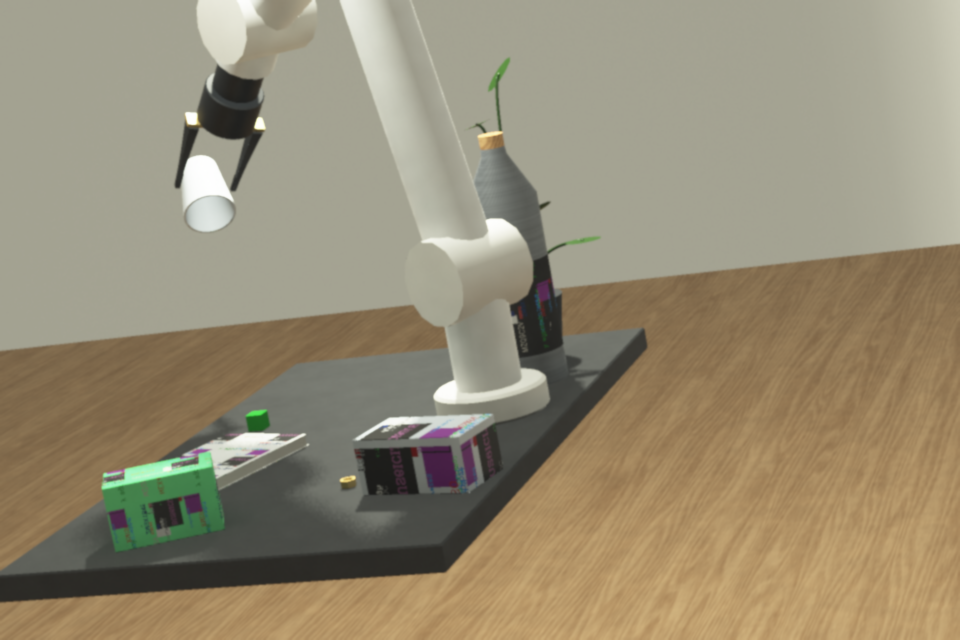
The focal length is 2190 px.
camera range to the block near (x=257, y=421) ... 2.71 metres
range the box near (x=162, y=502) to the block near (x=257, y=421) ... 0.43 metres
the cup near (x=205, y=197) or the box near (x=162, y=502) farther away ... the cup
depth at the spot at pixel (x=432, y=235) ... 2.54 metres
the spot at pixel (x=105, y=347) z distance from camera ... 7.71 metres
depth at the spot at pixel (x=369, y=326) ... 7.24 metres
